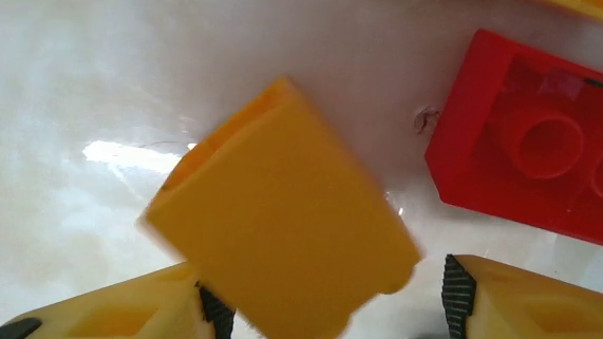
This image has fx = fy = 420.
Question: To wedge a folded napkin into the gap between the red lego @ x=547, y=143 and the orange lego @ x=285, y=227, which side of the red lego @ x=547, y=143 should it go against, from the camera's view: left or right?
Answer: left

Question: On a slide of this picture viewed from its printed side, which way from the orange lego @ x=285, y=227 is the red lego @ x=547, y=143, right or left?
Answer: right

